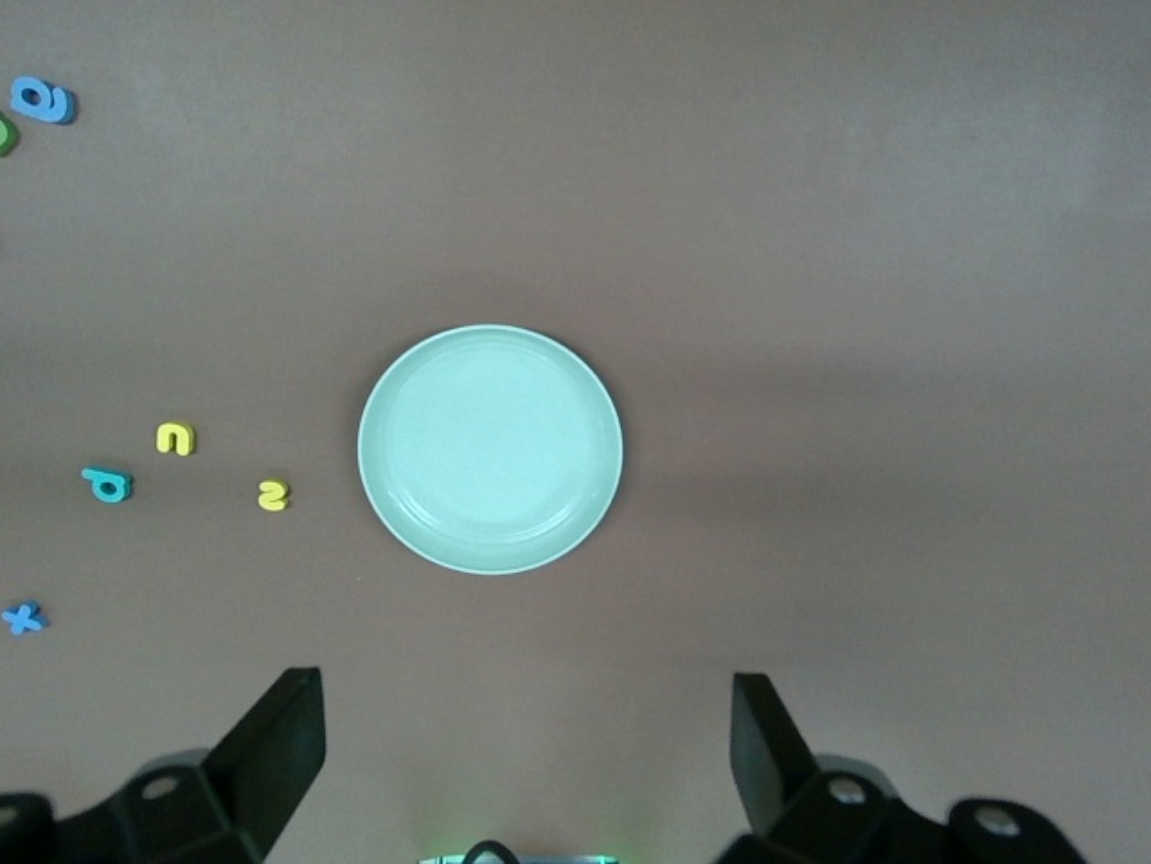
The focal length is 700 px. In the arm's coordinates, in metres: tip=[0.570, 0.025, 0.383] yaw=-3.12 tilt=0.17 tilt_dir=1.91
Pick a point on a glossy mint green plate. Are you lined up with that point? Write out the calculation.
Glossy mint green plate: pixel (490, 431)
Where the gripper would land: (533, 378)
Gap right in the image ≈ -0.034 m
Gap up in the image ≈ -0.041 m
Image right, in the arm's axes = (cos(yaw), sin(yaw)) = (cos(-3.12), sin(-3.12)) = (-1.000, -0.022)
Image up, in the arm's axes = (-sin(yaw), cos(yaw)) = (0.022, -1.000)
Move = gap right * image right + gap up * image up = -0.034 * (-1.000, -0.022) + (-0.041) * (0.022, -1.000) = (0.033, 0.042) m
Goal = tip + move = (0.570, 0.025) + (0.033, 0.042) = (0.603, 0.067) m
Distance to move = sqrt(0.033^2 + 0.042^2) = 0.053 m
Lined up (within 0.02 m)? 0.053 >= 0.02, so no
